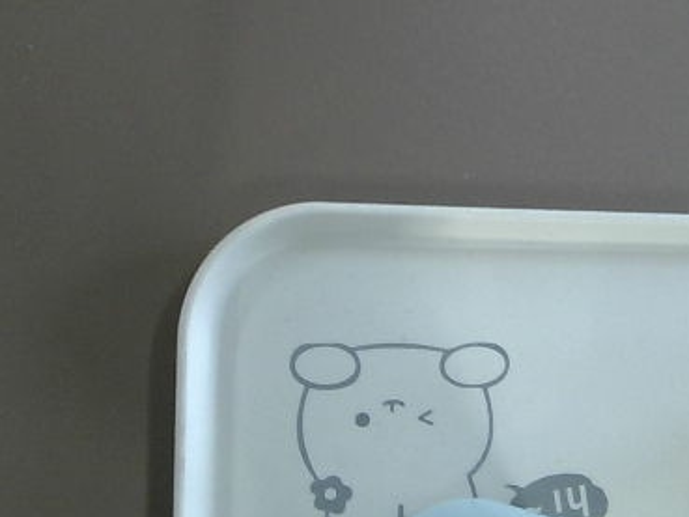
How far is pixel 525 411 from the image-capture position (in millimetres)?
239

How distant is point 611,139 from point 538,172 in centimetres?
2.5

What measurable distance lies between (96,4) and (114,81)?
0.81 inches

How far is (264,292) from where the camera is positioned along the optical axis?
227 mm

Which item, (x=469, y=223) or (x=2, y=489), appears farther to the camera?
(x=469, y=223)

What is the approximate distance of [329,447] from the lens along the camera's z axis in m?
0.229

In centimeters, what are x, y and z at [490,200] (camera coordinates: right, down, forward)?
(4.0, -1.6, 24.1)

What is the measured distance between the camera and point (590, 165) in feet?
0.810

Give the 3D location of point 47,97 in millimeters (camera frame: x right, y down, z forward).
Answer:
(-76, -41, 220)

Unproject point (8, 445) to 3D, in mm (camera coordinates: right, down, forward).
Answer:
(-83, 46, 216)

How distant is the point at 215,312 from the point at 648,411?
0.408ft

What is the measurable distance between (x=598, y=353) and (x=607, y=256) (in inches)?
1.08

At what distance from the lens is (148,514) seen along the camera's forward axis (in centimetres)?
22.1

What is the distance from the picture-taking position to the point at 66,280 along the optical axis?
0.720 ft

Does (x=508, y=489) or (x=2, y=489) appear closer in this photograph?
(x=2, y=489)

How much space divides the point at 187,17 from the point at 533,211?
0.107m

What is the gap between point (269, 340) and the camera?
0.227 meters

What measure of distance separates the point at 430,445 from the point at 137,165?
0.351ft

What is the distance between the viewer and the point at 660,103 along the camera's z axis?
25.1cm

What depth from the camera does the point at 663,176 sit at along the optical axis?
9.87 inches
